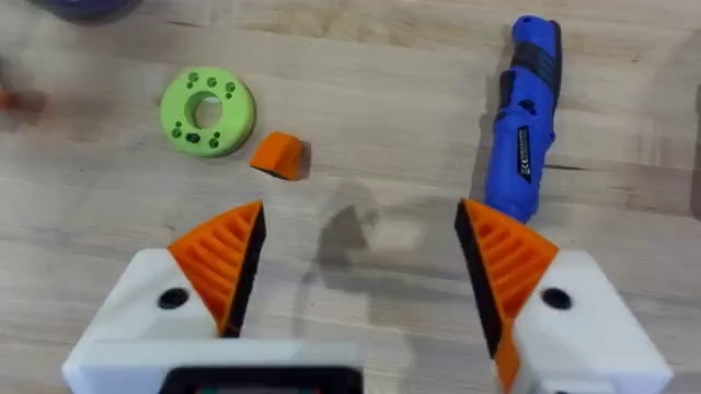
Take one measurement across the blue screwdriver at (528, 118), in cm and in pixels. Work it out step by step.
Real size ≈ 4.8 cm
Edge pixels: (497, 112), (552, 124)
Size in the image = √((552 - 497)² + (124 - 112)²) = 56 px
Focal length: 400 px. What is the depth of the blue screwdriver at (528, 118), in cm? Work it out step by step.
Distance = focal length × real size / size in the image = 400 × 4.8 / 56 = 34.3 cm
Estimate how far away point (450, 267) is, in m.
0.389
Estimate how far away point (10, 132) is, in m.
0.419
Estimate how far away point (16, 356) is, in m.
0.402
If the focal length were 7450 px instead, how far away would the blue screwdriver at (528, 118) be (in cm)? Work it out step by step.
Distance = focal length × real size / size in the image = 7450 × 4.8 / 56 = 638.6 cm
